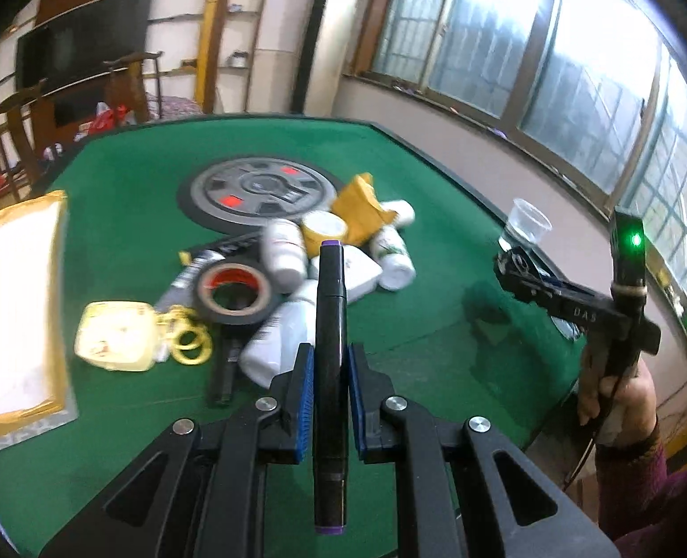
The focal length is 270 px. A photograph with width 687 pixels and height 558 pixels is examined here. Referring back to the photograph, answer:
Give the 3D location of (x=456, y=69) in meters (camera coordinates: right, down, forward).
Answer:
(0.640, -1.149, 1.081)

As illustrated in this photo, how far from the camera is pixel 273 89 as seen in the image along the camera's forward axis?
1703 mm

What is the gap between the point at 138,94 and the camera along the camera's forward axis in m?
0.81

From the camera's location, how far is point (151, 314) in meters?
0.14

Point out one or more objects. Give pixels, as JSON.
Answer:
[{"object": "box", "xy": [19, 309]}]

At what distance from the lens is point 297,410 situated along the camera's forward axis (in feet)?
0.23

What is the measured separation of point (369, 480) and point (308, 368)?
0.309ft

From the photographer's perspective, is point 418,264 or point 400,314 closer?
point 400,314

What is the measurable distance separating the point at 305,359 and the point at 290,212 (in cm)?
22.3

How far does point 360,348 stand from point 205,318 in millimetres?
93

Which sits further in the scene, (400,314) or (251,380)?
(400,314)

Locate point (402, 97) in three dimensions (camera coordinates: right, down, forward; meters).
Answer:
(0.354, -1.051, 1.320)

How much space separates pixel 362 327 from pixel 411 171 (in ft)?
1.29

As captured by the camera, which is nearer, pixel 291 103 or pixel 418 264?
pixel 418 264

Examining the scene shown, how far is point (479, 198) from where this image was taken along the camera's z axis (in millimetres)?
476

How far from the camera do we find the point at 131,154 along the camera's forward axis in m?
0.33

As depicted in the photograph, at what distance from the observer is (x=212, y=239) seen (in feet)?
0.77

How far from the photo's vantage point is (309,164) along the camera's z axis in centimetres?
39.9
